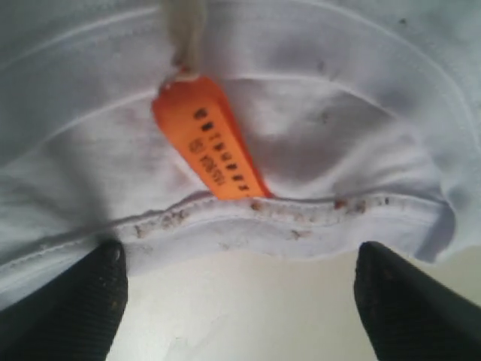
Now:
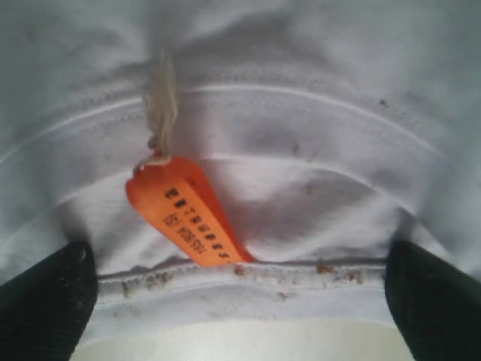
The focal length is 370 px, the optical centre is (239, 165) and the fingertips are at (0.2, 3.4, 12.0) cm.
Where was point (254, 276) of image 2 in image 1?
[270, 212]
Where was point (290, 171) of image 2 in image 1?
[306, 100]
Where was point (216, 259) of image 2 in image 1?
[235, 192]
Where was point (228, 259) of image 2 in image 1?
[247, 192]
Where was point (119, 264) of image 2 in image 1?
[131, 207]
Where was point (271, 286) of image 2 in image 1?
[286, 223]
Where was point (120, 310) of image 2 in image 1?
[131, 250]
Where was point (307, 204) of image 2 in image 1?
[323, 133]
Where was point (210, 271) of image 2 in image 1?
[226, 205]
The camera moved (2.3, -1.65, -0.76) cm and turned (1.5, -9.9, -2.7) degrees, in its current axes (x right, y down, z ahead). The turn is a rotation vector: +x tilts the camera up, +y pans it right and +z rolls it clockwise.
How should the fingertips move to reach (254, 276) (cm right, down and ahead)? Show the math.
Match in image 1: (270, 212)
Lens distortion: small
Corrected for the turn = (270, 212) rotated by (-1.5, 9.9, 2.7) degrees = (334, 226)
Shift in x = 334 - 254 = 80 px
Pixels from centre = 334 - 239 = 95 px
Depth = (focal length · move right - pixels from centre · move ahead) / shift = (370 · 2.3 - 95 · (-0.76)) / 80 = (851 - (-72.2)) / 80 = 923.2 / 80 = 11.5 cm
Right of the camera = (x - centre x) · depth / focal length = (254 - 239) · 11.5 / 370 = 0.5 cm
Down from the camera = (y - centre y) · depth / focal length = (276 - 165) · 11.5 / 370 = 3.5 cm
From the fingertips = (right, down, depth) - fingertips = (0.5, 3.5, 11.5) - (0.2, 3.4, 12.0) = (0.3, 0.1, -0.5) cm
Would closing now pinch that exact spot? yes
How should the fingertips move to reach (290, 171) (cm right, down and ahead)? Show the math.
Match in image 1: (306, 100)
Lens distortion: small
Corrected for the turn = (306, 100) rotated by (-1.5, 9.9, 2.7) degrees = (377, 112)
Shift in x = 377 - 290 = 87 px
Pixels from centre = 377 - 239 = 138 px
Depth = (focal length · move right - pixels from centre · move ahead) / shift = (370 · 2.3 - 138 · (-0.76)) / 87 = (851 - (-104.88)) / 87 = 955.88 / 87 = 11.0 cm
Right of the camera = (x - centre x) · depth / focal length = (290 - 239) · 11.0 / 370 = 1.5 cm
Down from the camera = (y - centre y) · depth / focal length = (171 - 165) · 11.0 / 370 = 0.2 cm
From the fingertips = (right, down, depth) - fingertips = (1.5, 0.2, 11.0) - (0.2, 3.4, 12.0) = (1.3, -3.2, -1.0) cm
Would closing now pinch that exact spot? no
